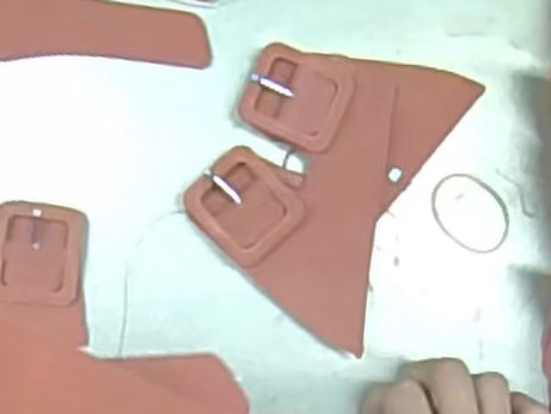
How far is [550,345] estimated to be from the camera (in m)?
0.536

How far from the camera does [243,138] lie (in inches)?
21.25

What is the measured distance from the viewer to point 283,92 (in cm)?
52.2

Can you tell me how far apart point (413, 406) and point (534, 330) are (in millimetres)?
96

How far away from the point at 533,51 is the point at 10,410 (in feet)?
1.154

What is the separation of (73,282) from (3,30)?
13.7 cm

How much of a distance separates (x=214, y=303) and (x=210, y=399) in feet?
0.479

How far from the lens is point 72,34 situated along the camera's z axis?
0.538 m

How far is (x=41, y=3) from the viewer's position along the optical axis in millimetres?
535

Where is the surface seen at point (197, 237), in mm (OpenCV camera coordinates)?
(-42, 17, 536)

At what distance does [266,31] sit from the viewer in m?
0.540

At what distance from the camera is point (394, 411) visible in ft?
1.606

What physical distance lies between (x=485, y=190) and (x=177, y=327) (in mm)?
182

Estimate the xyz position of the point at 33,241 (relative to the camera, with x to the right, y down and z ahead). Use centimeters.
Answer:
(-12.5, 1.8, 51.7)

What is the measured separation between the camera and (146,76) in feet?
1.774

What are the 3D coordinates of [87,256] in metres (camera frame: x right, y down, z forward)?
(-0.099, 0.027, 0.530)

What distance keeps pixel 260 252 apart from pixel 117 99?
0.114m

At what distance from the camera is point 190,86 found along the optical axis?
1.773 ft
